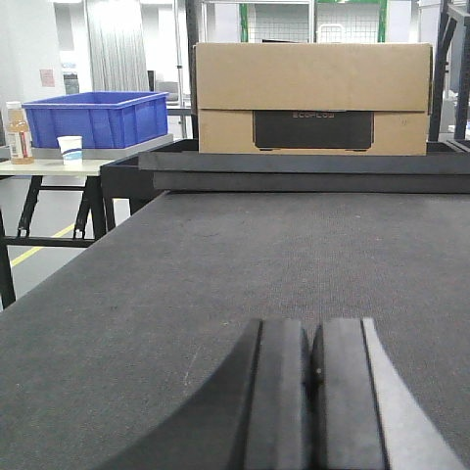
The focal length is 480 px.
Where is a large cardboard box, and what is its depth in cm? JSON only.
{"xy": [313, 98], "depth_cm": 92.7}
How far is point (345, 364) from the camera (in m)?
0.093
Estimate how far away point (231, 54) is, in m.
0.915
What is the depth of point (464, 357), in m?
0.411
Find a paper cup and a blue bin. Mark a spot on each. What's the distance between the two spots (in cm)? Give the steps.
Paper cup: at (69, 147), depth ≈ 140.2 cm
Blue bin: at (96, 117), depth ≈ 146.0 cm
Offset in the image plane ≈ 11.0 cm
Depth offset = 146.0 − 140.2 = 5.8 cm
Total distance = √(offset in the image plane² + depth offset²) = √(11.0² + 5.8²) = 12.4 cm
